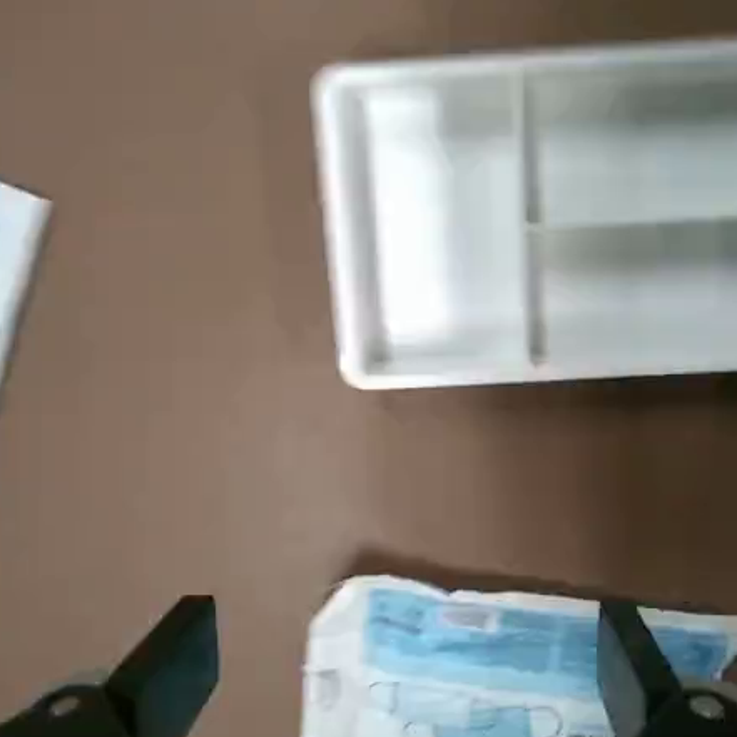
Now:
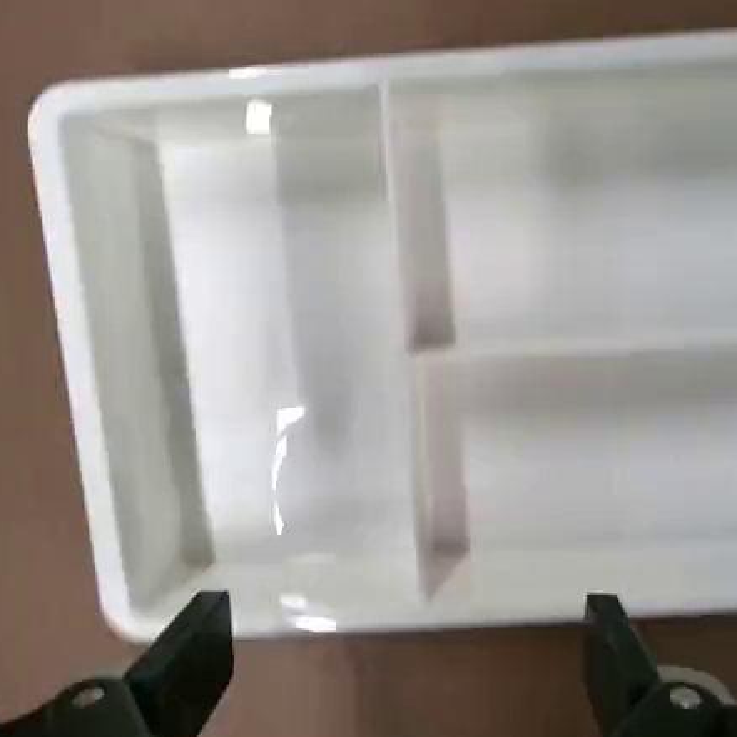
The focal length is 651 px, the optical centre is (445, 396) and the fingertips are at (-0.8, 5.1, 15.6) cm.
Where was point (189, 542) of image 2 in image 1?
[378, 349]
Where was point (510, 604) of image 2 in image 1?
[581, 368]
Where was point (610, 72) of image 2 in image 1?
[650, 64]
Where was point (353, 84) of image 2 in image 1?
[502, 71]
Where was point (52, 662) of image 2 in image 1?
[304, 412]
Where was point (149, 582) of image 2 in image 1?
[366, 362]
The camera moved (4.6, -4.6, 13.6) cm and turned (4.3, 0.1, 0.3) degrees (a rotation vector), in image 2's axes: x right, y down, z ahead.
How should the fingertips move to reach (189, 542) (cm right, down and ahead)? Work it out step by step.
Match in image 1: (378, 349)
Lens distortion: small
Without the rotation = (378, 349) rotated by (-4.3, -0.1, -0.3) degrees = (377, 398)
Disparity in x = 377 - 189 = 188 px
Pixels from centre = 377 - 445 = -68 px
Depth = (focal length * move right - pixels from centre * move ahead) / disparity = (651 * 4.6 - (-68) * 13.6) / 188 = (2994.6 - (-924.8)) / 188 = 3919.4 / 188 = 20.8 cm
Right of the camera = (x - centre x) * depth / focal length = (189 - 445) * 20.8 / 651 = -8.2 cm
Down from the camera = (y - centre y) * depth / focal length = (542 - 396) * 20.8 / 651 = 4.7 cm
Offset = (right, down, depth) - fingertips = (-8.2, 4.7, 20.8) - (-0.8, 5.1, 15.6) = (-7.4, -0.4, 5.2) cm
Is that point where the fingertips would close? no
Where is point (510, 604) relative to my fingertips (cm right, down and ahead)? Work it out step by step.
Match in image 1: (581, 368)
Lens distortion: small
Without the rotation = (581, 368) rotated by (-4.3, -0.1, -0.3) degrees = (580, 416)
Disparity in y = 416 - 604 = -188 px
Pixels from centre = 416 - 396 = 20 px
Depth = (focal length * move down - pixels from centre * move ahead) / disparity = (651 * (-4.6) - 20 * 13.6) / (-188) = (-2994.6 - 272) / (-188) = -3266.6 / (-188) = 17.4 cm
Right of the camera = (x - centre x) * depth / focal length = (510 - 445) * 17.4 / 651 = 1.7 cm
Down from the camera = (y - centre y) * depth / focal length = (604 - 396) * 17.4 / 651 = 5.6 cm
Offset = (right, down, depth) - fingertips = (1.7, 5.6, 17.4) - (-0.8, 5.1, 15.6) = (2.5, 0.5, 1.8) cm
Is that point where the fingertips would close? no
